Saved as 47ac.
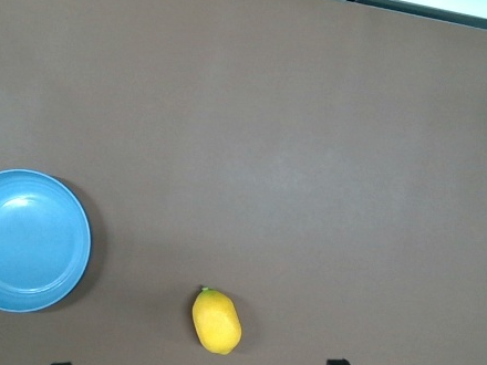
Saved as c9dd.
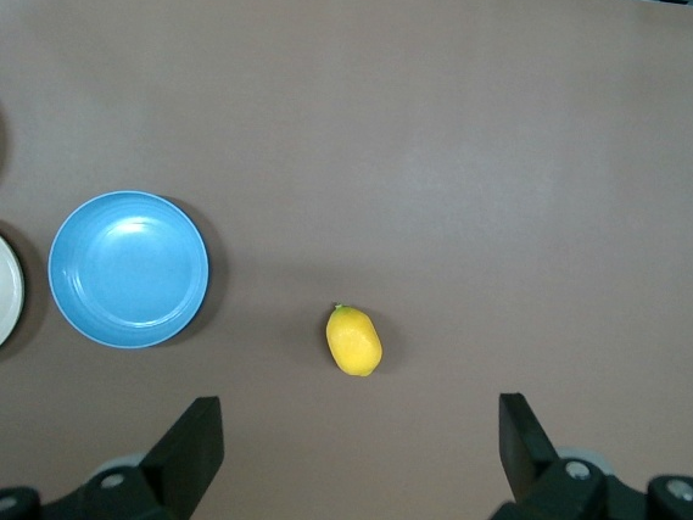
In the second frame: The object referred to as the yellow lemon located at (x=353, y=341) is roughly 9.8 cm long.
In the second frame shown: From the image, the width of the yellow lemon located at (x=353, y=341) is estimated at 6.1 cm.
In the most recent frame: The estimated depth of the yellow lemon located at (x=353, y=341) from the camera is 55.5 cm.
